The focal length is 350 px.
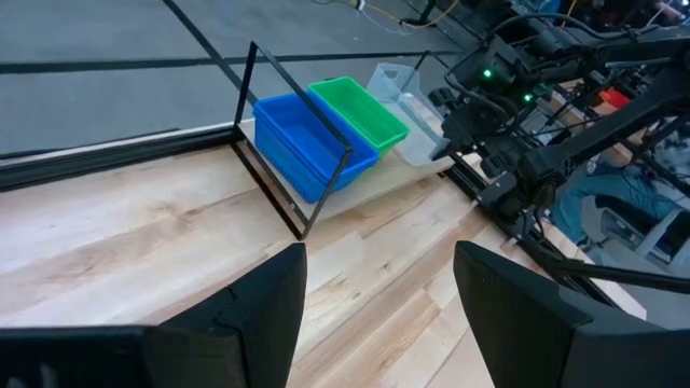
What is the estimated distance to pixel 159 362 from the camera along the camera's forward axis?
0.038 metres

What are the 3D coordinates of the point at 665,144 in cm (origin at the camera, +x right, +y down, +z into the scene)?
(154.2, -25.6, 167.9)

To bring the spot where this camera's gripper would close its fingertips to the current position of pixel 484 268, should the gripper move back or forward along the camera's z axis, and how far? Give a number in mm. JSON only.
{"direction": "back", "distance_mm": 23}

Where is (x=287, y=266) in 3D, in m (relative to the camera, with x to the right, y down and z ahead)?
(-0.015, 0.017, 0.086)

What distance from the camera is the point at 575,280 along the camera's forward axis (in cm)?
70.7

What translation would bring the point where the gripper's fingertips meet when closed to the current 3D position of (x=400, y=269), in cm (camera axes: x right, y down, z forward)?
(7.1, 9.4, 43.4)

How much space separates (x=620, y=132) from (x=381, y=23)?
4160 mm

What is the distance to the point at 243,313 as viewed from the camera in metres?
0.063

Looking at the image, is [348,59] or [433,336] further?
[348,59]

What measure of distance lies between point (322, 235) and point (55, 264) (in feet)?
1.014

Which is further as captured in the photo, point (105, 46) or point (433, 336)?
point (105, 46)

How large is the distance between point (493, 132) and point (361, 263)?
0.293 meters

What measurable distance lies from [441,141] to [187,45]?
7.198 feet

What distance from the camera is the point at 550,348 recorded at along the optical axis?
2.48 inches

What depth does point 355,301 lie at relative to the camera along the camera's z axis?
471mm

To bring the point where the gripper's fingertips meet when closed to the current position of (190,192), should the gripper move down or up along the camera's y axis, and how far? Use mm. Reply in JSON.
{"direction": "up", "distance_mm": 26}

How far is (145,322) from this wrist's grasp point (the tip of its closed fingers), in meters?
0.337

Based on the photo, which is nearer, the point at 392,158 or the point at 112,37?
the point at 392,158

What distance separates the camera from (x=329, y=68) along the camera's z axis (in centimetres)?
291.2

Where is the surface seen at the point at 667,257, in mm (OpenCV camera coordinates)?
(1670, 311, 1807)

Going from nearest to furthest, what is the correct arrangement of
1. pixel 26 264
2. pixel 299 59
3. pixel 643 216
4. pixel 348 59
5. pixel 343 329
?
pixel 26 264 < pixel 343 329 < pixel 643 216 < pixel 299 59 < pixel 348 59

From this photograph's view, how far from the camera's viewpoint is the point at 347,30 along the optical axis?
358.5 cm

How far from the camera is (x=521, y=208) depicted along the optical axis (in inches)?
27.91

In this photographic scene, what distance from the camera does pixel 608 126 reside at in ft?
1.970

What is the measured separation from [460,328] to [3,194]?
1.934 ft

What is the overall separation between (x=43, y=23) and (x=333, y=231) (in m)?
2.210

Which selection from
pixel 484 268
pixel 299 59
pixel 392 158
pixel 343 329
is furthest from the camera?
pixel 299 59
